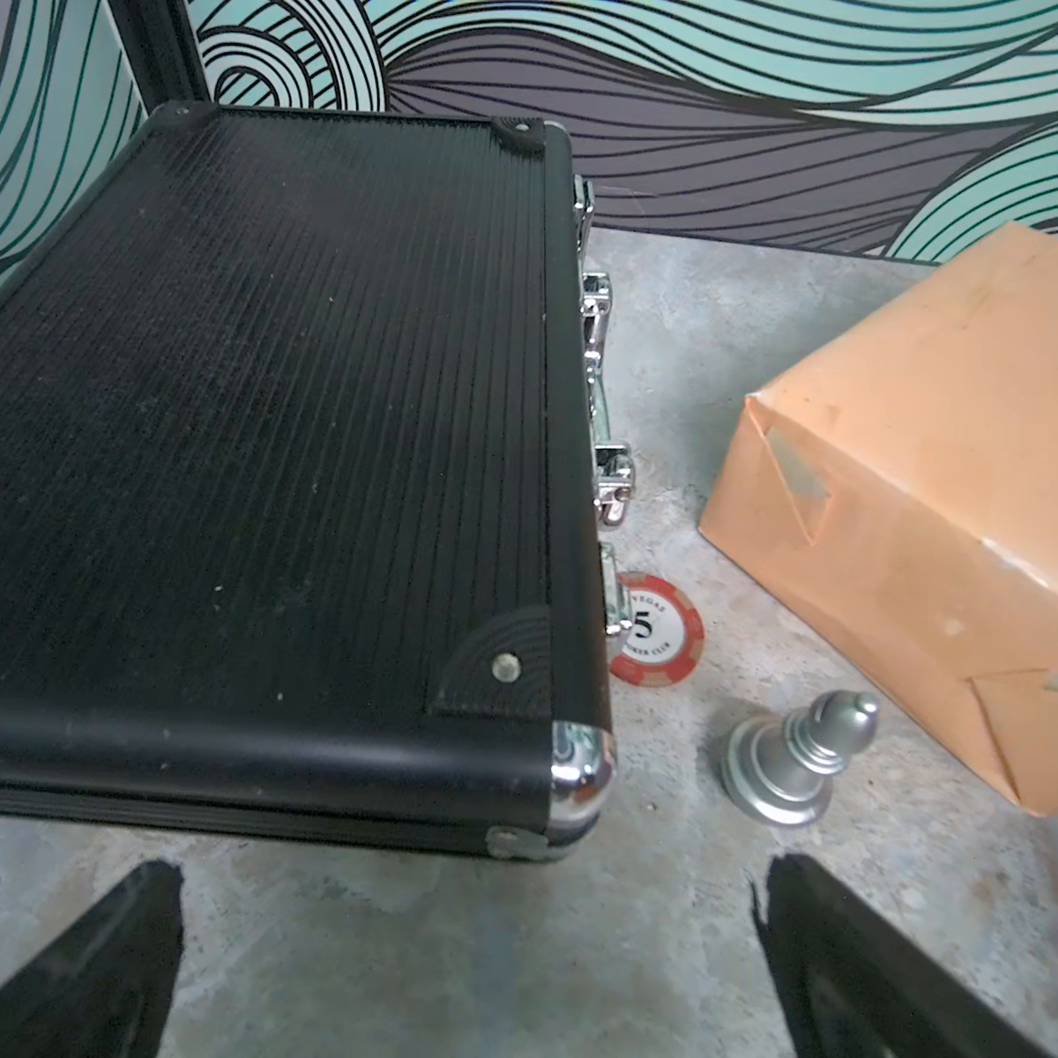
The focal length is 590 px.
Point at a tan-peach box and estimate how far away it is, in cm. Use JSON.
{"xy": [1038, 514], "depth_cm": 14.8}
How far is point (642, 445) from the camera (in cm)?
24.8
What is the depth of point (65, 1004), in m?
0.067
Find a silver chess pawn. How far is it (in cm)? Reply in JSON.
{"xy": [800, 761], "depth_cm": 14.4}
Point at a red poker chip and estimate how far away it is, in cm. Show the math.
Pixel: (654, 628)
Edges: (655, 687), (664, 579)
Size in the image = √((664 - 655)² + (687 - 579)²) = 108 px
True size ≈ 3.7 cm
Distance from the camera = focal length · true size / size in the image = 590 · 3.7 / 108 = 20.2 cm
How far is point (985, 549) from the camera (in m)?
0.144
